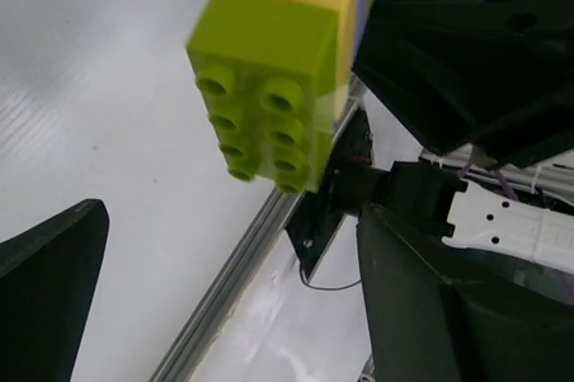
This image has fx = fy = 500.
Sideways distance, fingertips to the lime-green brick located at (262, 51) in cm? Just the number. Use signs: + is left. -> -1.0
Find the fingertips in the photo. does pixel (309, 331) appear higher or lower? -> lower
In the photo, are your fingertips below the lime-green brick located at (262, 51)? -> yes
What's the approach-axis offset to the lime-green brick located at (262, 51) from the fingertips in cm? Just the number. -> 0.8
